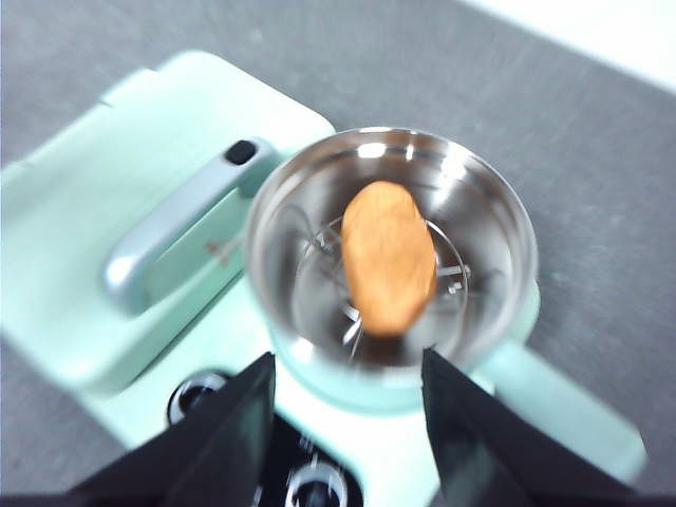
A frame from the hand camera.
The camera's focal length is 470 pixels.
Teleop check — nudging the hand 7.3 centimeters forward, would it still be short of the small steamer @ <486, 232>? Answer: yes
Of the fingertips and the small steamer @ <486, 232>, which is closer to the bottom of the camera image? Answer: the fingertips
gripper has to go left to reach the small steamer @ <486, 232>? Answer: no
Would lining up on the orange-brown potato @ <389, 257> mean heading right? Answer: yes
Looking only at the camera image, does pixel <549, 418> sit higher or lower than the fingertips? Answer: lower
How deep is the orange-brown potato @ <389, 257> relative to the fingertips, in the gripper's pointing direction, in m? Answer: 0.126 meters
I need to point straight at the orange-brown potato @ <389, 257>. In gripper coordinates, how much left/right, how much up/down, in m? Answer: 0.022 meters right and 0.020 meters down
